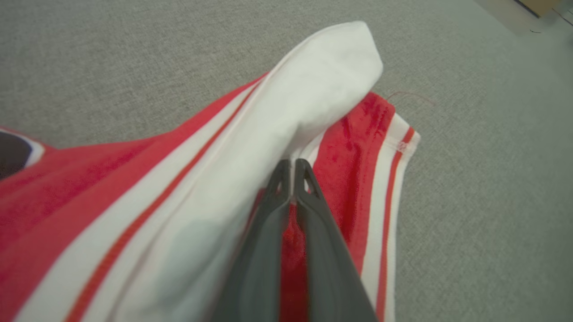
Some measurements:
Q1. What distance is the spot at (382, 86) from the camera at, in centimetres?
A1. 15.5

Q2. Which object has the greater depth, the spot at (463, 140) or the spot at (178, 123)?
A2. spot at (463, 140)

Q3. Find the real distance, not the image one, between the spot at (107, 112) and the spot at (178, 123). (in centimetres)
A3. 3.4

